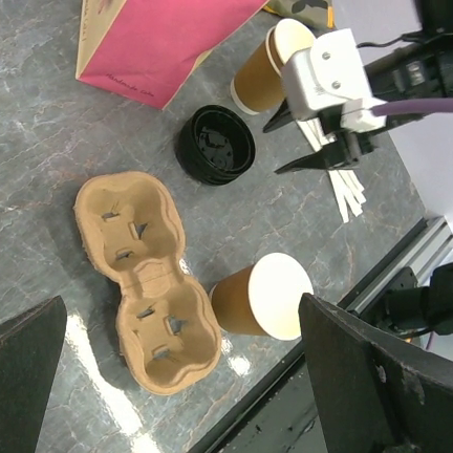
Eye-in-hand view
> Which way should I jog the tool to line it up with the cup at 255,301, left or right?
right
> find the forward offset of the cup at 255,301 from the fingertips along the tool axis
134mm
